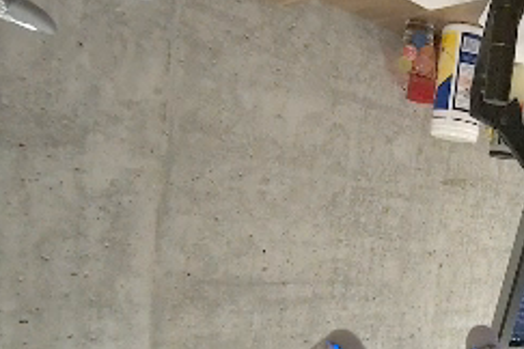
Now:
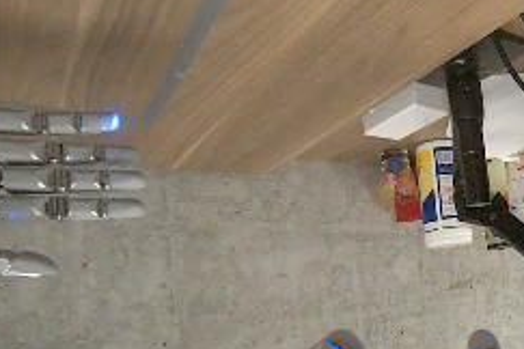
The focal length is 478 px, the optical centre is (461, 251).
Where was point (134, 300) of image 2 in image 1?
[127, 96]
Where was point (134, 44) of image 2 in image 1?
out of view
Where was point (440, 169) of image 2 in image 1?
[464, 56]
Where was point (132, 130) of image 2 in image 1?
out of view
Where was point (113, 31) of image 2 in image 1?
out of view
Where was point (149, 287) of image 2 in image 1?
[144, 88]
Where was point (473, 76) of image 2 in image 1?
out of view
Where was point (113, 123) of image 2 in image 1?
out of view
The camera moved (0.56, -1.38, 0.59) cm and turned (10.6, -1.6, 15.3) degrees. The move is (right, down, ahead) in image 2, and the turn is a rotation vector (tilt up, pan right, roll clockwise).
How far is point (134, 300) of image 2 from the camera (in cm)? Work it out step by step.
Same point in image 1: (127, 96)
Lens distortion: small, but non-square pixels can throw off triangulation
Depth ≈ 82.9 cm
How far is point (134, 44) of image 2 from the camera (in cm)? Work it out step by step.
Same point in image 1: out of view, so can't triangulate
Depth ≈ 47.4 cm
